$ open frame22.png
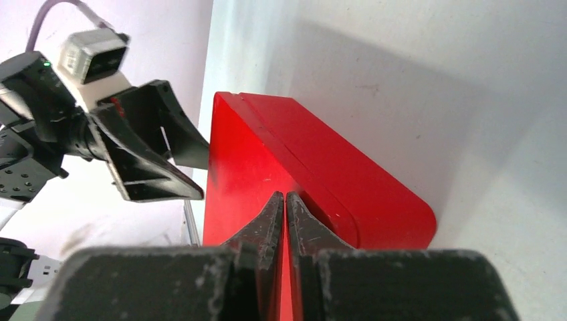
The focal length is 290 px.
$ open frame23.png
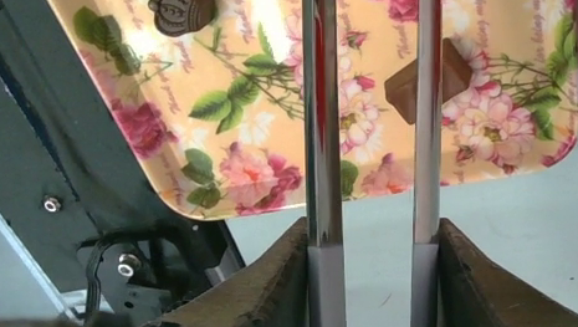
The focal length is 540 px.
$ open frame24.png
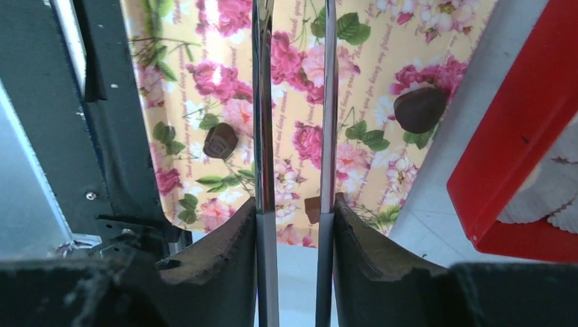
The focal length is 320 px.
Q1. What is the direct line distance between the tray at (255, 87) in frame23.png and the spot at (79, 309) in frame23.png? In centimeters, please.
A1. 22.8 cm

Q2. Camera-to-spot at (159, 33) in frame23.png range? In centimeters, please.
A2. 25.9 cm

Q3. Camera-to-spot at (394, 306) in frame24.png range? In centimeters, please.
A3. 5.0 cm

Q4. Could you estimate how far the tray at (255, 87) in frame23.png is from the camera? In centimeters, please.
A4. 26.2 cm

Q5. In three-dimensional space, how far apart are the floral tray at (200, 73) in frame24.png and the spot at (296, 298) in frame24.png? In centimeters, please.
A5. 31.2 cm

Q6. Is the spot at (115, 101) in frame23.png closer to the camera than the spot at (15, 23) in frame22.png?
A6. yep

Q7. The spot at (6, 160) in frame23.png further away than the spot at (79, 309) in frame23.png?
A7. nope

